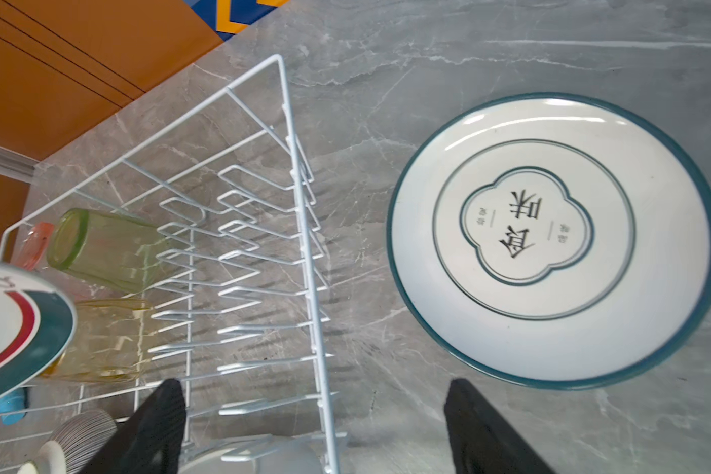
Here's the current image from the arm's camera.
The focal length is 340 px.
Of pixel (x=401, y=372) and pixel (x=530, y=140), pixel (x=401, y=372) is lower.
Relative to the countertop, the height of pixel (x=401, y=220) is 3.0 centimeters.
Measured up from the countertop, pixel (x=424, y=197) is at 2.5 centimeters.
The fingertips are 18.9 centimeters off the countertop.
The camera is 28.0 centimeters above the countertop.
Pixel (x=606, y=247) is 2.0 centimeters above the countertop.
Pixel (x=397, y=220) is 3.1 centimeters above the countertop.
